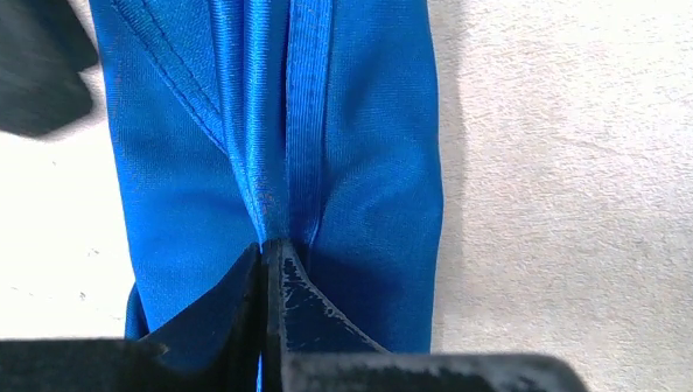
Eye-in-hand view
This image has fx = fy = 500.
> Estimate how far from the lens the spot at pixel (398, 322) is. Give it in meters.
About 0.143 m
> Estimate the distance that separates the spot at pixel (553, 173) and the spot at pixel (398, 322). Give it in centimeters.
About 5.7 cm
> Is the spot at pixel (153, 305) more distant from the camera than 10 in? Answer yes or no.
No
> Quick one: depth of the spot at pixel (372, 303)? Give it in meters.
About 0.142 m
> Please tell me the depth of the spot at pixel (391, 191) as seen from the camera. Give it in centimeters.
About 13.4 cm
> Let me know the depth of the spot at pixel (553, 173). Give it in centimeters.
About 13.3 cm
